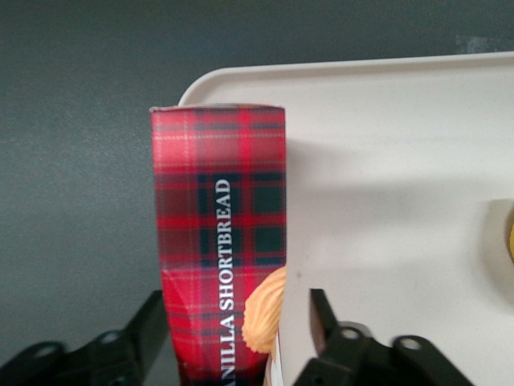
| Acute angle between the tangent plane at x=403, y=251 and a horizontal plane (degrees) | 0° |
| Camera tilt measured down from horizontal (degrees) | 86° |
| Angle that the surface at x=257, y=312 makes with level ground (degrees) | 2° |
